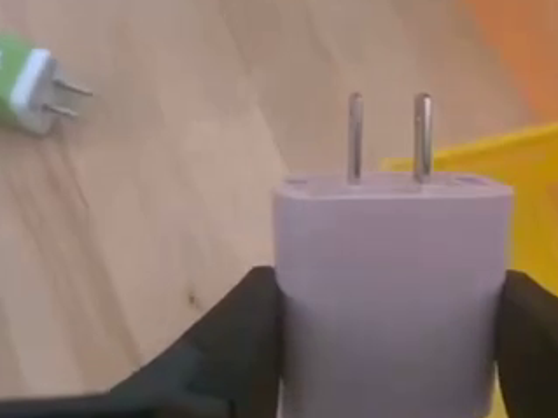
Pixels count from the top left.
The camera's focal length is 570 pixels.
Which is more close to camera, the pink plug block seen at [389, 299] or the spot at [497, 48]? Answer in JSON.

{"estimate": "pink plug block seen at [389, 299]"}

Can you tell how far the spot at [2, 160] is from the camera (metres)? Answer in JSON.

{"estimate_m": 0.273}

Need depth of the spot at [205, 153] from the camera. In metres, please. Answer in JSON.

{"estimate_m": 0.281}

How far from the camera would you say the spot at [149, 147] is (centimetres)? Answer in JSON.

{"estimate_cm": 28.0}

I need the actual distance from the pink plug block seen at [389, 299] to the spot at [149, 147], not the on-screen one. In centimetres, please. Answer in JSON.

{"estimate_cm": 20.8}

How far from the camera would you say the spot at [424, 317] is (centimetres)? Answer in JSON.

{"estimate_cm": 9.3}

